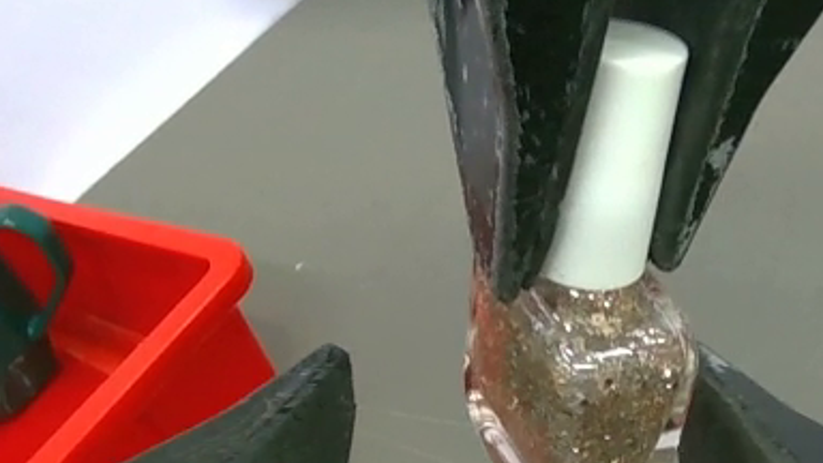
Sanity check: how long is the white cap seen at (601, 249) really? -> 3.2 cm.
how far between the red tray seen at (157, 350) and the small bottle seen at (581, 367) -> 25.3 cm.
Please report the distance between the lens and the white cap seen at (601, 249). -> 10.1 cm.
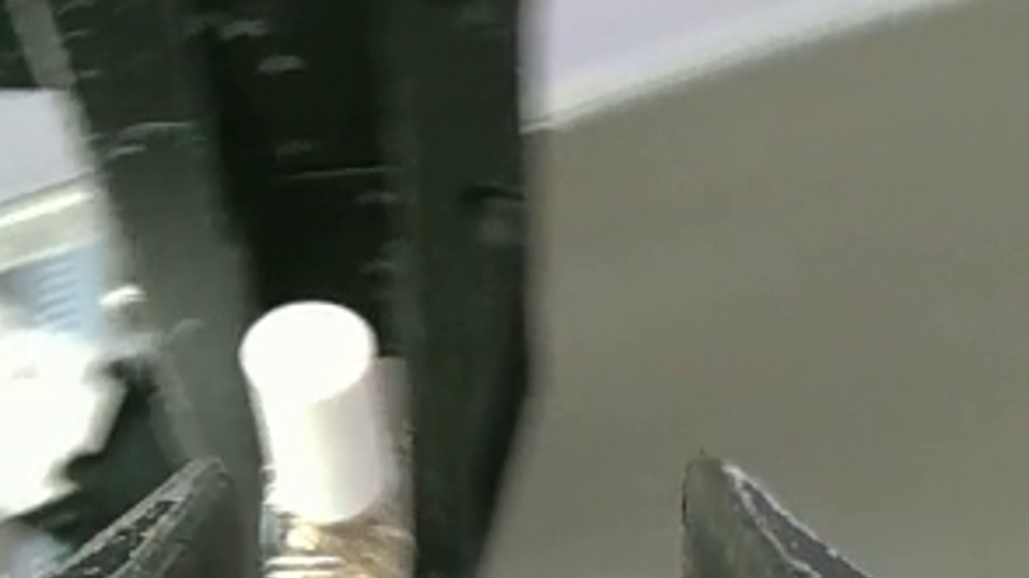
how far between the white cap seen at (309, 352) and the small bottle seen at (341, 544) -> 3.5 cm.
Please report the distance between the lens and the white cap. -> 17.9 cm.
